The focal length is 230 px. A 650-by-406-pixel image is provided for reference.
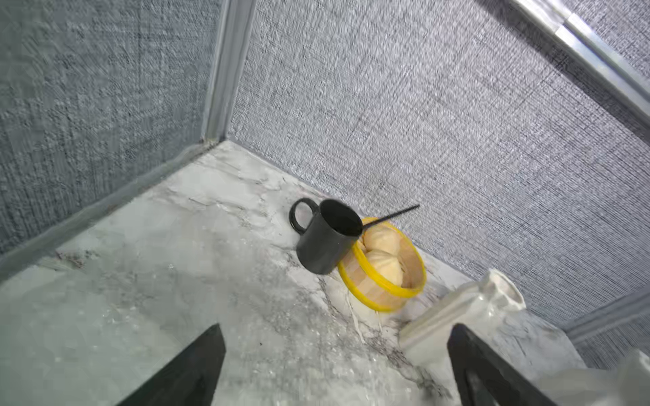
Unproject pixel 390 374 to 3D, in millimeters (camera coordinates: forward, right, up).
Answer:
(324, 86, -225)

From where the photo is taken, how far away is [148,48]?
0.982ft

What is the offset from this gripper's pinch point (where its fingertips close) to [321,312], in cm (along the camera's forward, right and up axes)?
(24.1, -1.3, -9.7)

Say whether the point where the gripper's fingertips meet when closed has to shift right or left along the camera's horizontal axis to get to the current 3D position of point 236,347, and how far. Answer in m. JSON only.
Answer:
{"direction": "left", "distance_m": 0.106}

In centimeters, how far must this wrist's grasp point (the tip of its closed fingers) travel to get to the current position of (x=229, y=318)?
22.9

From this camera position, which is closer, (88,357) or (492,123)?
(88,357)

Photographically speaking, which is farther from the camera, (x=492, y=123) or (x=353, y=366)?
(x=492, y=123)

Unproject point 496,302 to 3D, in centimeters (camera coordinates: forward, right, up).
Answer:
(27.0, 19.8, -10.8)

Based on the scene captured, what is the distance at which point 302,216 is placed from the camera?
48.2 cm

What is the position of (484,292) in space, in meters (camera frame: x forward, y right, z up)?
(0.278, 0.189, -0.099)

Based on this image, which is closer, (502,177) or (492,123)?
(492,123)

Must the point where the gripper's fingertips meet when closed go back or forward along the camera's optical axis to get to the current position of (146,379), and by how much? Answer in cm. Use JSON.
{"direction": "forward", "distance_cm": 11.2}

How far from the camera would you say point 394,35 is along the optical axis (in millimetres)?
411

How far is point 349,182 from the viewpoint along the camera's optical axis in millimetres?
580

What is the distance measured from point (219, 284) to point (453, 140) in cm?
50.8

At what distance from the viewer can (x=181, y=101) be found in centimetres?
39.2

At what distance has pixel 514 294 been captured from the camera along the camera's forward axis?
0.279 m

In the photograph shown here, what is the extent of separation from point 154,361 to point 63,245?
159 mm

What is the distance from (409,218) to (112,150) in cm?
59.9

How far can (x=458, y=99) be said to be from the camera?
450 mm

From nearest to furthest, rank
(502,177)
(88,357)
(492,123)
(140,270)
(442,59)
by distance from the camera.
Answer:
(88,357), (140,270), (442,59), (492,123), (502,177)

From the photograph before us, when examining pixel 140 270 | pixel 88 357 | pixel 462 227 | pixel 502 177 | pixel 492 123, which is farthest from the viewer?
pixel 462 227

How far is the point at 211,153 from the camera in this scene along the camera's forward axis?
1.567 feet

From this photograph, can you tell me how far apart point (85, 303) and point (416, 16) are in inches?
22.79

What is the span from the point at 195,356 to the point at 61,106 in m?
0.323

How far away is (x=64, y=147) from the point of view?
25.5 cm

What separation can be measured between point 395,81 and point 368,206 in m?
0.280
